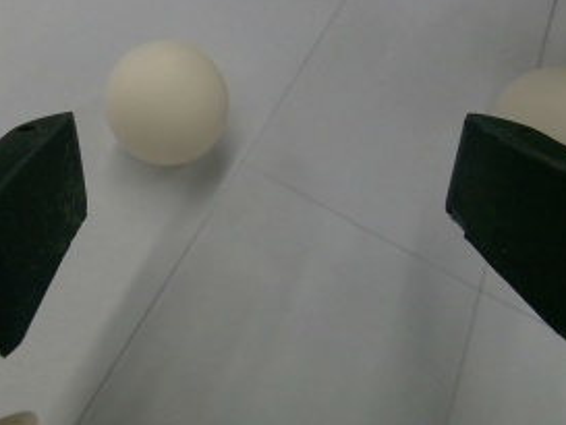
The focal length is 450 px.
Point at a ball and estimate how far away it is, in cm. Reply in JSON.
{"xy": [168, 102], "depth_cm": 13.1}
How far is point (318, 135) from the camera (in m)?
0.173
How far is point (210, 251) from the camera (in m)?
0.146
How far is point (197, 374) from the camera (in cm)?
12.7
